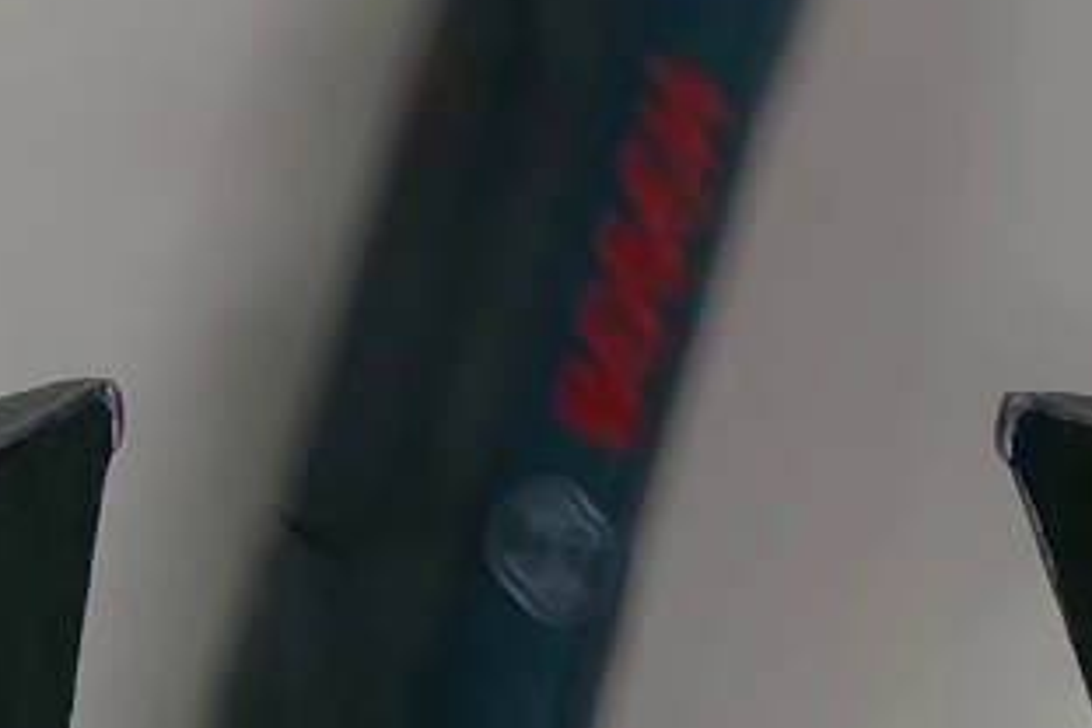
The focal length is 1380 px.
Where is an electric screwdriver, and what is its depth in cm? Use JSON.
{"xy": [418, 666], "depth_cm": 12.1}
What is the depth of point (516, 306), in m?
0.12
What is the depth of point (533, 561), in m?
0.12
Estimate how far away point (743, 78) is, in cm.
12.8
